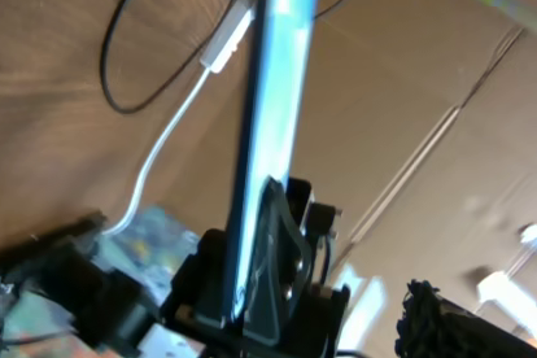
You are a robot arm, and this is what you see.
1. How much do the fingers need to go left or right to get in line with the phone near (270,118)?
0.027 metres right
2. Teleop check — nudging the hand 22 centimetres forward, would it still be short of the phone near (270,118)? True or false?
false
